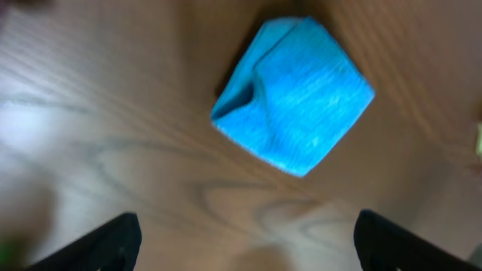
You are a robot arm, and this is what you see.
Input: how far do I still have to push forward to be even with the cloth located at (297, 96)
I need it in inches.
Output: 6.1
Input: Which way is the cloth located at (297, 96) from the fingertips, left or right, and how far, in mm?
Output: right by 52
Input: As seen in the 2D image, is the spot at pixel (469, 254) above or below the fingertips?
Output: below
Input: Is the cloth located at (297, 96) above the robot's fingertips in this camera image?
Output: yes
